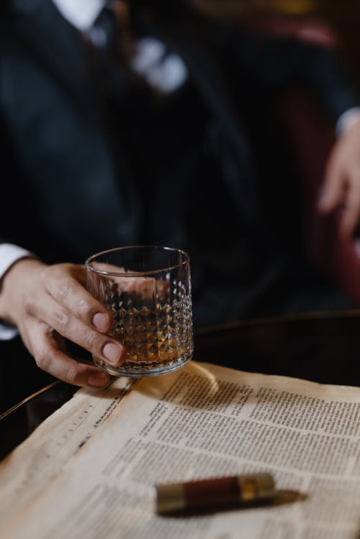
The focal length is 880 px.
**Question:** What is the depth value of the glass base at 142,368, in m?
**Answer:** Close to 0.675 m.

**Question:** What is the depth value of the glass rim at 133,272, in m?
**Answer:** Close to 0.654 m.

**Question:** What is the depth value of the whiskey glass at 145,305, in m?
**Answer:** Close to 0.679 m.

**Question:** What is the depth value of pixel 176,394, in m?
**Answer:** Close to 0.678 m.

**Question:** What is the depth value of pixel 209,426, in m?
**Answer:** Close to 0.635 m.

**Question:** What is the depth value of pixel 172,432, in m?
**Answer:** Close to 0.627 m.

